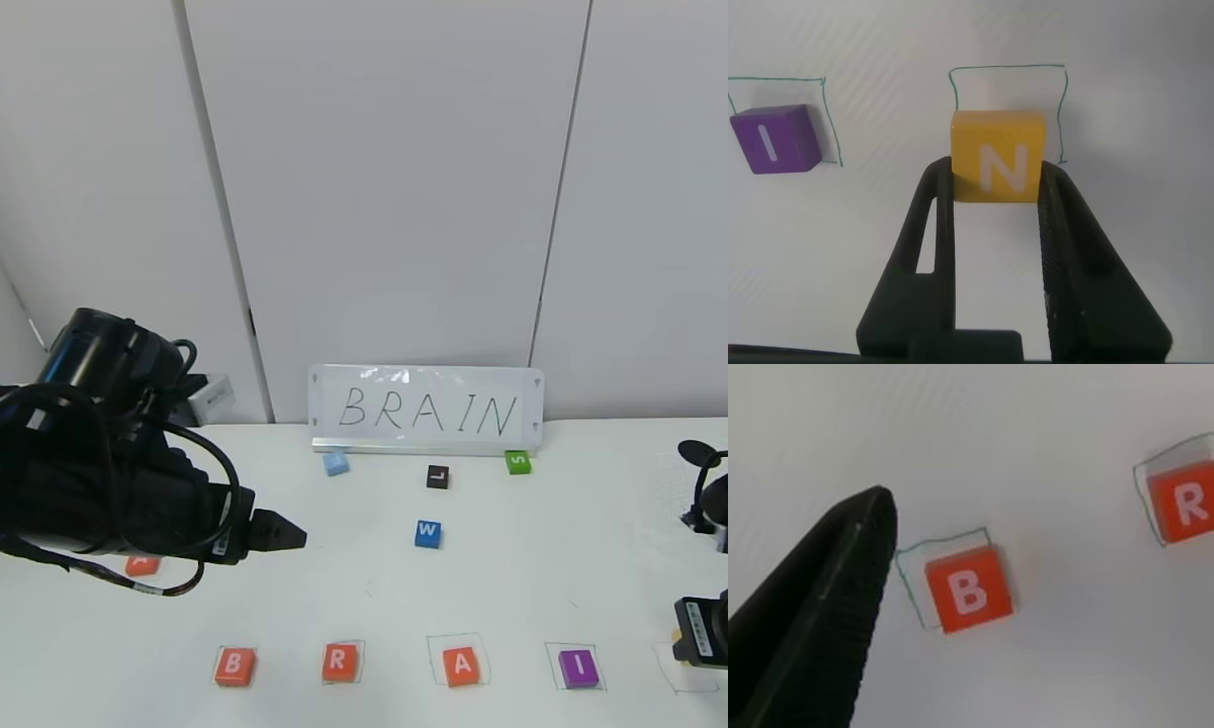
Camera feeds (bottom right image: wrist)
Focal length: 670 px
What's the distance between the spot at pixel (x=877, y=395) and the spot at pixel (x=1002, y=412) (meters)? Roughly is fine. Approx. 0.05 m
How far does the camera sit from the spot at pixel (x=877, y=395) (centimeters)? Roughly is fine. Approx. 28 cm
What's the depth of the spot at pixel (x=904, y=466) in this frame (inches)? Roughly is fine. Approx. 11 in
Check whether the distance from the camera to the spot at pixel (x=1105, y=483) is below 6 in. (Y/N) N
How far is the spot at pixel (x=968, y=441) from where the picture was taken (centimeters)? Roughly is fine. Approx. 28 cm
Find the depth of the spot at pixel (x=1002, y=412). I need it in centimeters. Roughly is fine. Approx. 28 cm
